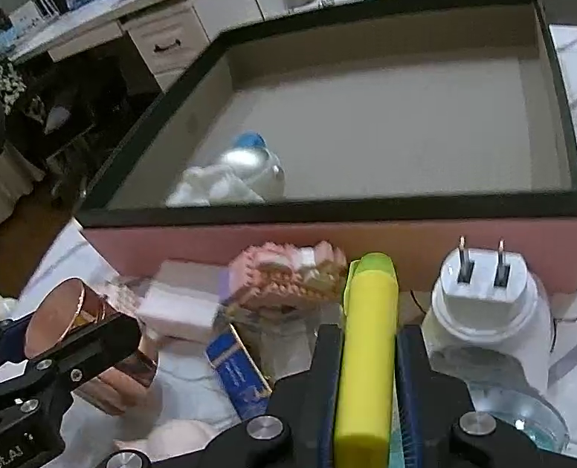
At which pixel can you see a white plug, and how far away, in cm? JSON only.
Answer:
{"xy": [487, 304], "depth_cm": 13.4}

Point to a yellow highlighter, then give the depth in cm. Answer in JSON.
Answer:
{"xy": [368, 371], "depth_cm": 9.3}

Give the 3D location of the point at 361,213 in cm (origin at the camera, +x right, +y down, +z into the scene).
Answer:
(2.9, -0.8, 18.0)

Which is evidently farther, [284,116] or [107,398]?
[284,116]

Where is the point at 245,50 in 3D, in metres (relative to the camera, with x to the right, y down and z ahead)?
(-0.044, -0.169, 0.401)

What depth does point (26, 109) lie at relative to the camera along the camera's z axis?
1.601m

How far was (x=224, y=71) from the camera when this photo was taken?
400 mm

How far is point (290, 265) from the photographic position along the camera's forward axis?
0.184 metres

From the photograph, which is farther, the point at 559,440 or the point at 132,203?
the point at 132,203

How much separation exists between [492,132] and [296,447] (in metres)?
0.238

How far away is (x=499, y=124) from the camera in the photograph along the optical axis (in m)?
0.255

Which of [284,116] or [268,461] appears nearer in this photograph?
[268,461]

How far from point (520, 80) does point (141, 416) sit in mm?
314

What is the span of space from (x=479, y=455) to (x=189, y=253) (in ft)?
0.668

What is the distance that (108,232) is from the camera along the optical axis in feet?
0.875

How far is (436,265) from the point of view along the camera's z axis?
0.614 feet

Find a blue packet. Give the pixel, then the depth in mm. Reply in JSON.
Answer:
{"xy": [238, 371], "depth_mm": 200}

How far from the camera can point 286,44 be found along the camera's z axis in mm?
382

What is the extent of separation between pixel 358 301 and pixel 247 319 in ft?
0.303

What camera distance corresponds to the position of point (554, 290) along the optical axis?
17.2 centimetres
